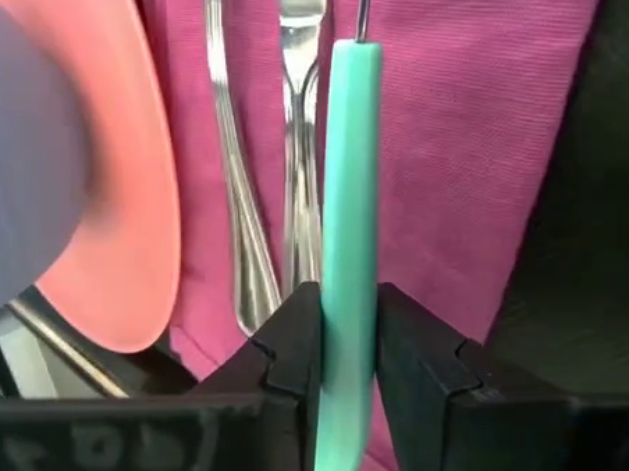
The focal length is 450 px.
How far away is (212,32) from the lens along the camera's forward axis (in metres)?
0.123

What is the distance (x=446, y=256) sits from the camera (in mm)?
103

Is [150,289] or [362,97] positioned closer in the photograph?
[362,97]

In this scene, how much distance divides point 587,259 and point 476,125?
0.033m

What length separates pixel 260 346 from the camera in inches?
2.85

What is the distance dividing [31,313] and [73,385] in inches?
3.02

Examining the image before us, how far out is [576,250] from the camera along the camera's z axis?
0.283 ft

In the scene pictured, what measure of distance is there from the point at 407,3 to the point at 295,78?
3.3 centimetres

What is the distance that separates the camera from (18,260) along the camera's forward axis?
0.563ft

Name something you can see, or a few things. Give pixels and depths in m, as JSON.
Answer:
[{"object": "spoon", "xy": [242, 191], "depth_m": 0.137}, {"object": "fork", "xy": [302, 121], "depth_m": 0.114}, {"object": "teal-handled utensil", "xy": [352, 191], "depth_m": 0.082}]

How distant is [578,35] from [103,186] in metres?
0.188

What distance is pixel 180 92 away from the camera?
0.480 ft

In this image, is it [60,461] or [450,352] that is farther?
[450,352]

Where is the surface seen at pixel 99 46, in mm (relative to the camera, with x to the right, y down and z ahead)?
(-78, -68, 161)

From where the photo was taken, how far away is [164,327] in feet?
0.713

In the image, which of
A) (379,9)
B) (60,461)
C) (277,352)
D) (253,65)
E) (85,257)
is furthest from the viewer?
(85,257)

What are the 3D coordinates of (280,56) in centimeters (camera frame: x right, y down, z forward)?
(-0.9, -4.5, 11.3)

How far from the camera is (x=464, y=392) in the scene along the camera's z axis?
61mm
